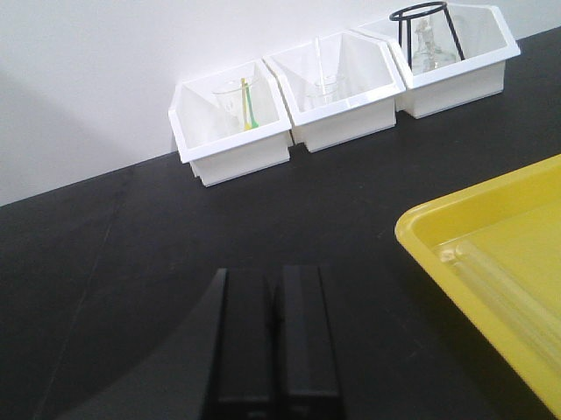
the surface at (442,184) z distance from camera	0.46 meters
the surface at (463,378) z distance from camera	0.26 meters
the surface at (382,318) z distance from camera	0.32 meters
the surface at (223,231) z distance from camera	0.50 meters
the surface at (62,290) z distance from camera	0.49 meters
